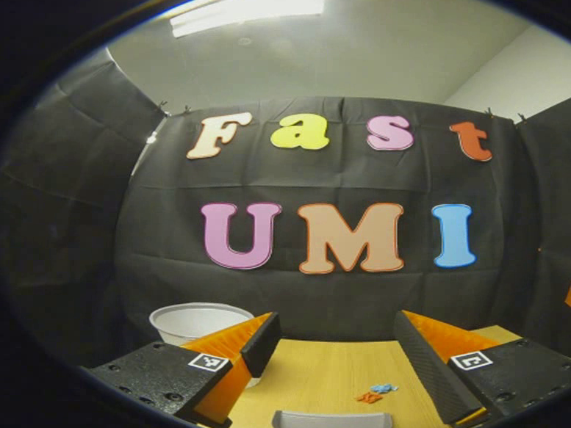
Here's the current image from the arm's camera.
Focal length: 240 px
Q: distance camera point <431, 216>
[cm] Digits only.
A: 55.8
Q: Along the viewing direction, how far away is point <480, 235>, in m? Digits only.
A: 0.510
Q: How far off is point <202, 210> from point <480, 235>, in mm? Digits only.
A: 850
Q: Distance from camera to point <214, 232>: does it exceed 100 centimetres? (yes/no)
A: no
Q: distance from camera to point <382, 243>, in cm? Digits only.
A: 57.6
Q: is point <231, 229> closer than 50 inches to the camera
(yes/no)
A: yes
